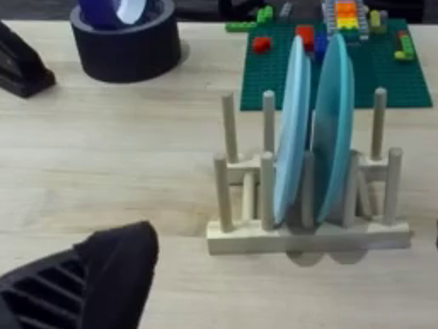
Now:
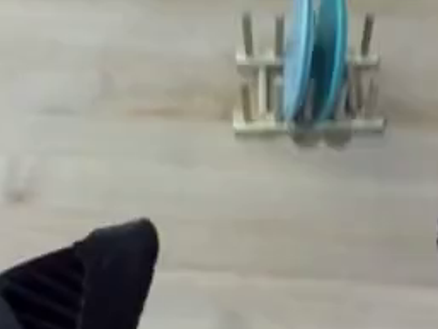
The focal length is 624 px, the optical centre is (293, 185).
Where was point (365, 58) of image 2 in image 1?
[377, 160]
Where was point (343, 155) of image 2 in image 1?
[356, 270]
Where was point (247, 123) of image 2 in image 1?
[226, 232]
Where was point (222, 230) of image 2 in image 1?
out of view
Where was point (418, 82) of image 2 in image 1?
out of view
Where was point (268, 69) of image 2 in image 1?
[256, 174]
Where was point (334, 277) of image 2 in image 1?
out of view
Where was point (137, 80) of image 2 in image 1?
[90, 196]
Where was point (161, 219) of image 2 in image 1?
out of view
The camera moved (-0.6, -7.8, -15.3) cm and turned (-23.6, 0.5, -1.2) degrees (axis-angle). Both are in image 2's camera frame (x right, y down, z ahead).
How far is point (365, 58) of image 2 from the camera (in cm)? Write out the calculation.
In image 1: (377, 160)
Lens distortion: small
Corrected for the turn = (377, 160) rotated by (23.6, -0.5, 1.2) degrees = (384, -116)
Disparity in y = -116 - 58 = -174 px
Pixels from centre = -116 - 185 = -301 px
Depth = (focal length * move down - pixels from centre * move ahead) / disparity = (624 * (-7.8) - (-301) * (-15.3)) / (-174) = (-4867.2 - 4605.3) / (-174) = -9472.5 / (-174) = 54.4 cm
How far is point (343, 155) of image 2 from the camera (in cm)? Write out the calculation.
In image 1: (356, 270)
Lens distortion: small
Corrected for the turn = (356, 270) rotated by (23.6, -0.5, 1.2) degrees = (353, 9)
Disparity in y = 9 - 155 = -146 px
Pixels from centre = 9 - 185 = -176 px
Depth = (focal length * move down - pixels from centre * move ahead) / disparity = (624 * (-7.8) - (-176) * (-15.3)) / (-146) = (-4867.2 - 2692.8) / (-146) = -7560 / (-146) = 51.8 cm
